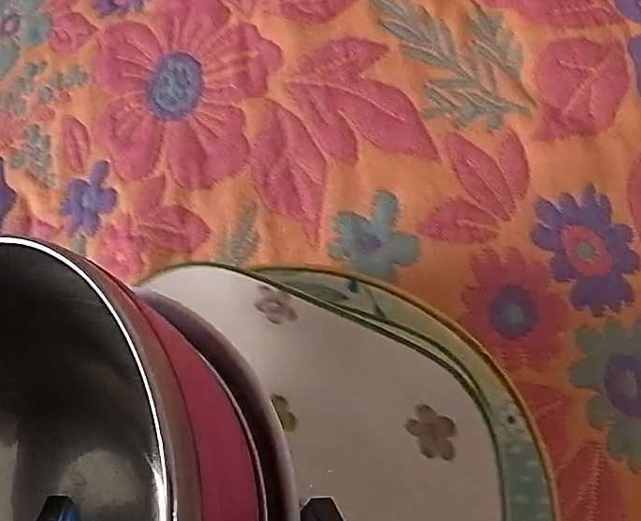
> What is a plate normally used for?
A plate is normally used for serving and eating food.
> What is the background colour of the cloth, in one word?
Orange
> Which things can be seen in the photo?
Plates, metal-lined dishware, patterned cloth, gripper tips
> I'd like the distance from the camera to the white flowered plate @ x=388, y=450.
Approximately 149 mm
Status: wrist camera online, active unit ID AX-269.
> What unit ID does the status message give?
The status message gives the unit ID AX-269.
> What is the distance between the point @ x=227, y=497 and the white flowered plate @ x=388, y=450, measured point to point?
Approximately 67 mm
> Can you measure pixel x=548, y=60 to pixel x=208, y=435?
Approximately 182 mm
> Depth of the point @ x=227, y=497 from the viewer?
Approximately 92 mm
